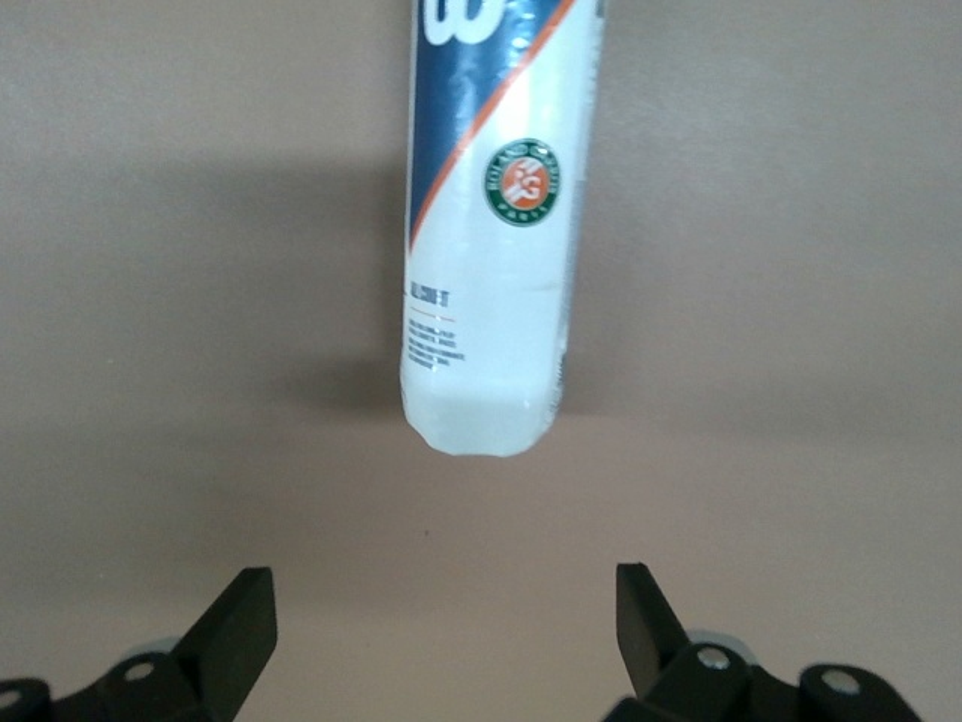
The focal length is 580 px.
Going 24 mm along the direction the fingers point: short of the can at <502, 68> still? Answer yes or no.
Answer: yes
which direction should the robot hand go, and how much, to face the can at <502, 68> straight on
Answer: right: 17 mm, then up: 155 mm
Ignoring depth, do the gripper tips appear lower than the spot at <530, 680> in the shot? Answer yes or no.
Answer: no
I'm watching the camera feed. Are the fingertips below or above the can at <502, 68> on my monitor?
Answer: below
